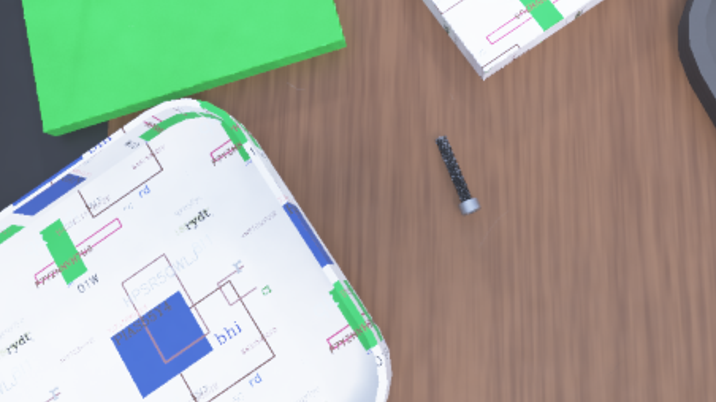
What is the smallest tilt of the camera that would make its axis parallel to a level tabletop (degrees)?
80
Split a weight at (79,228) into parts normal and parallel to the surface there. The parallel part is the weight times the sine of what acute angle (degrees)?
0
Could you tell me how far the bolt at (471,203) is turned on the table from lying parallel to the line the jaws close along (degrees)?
70
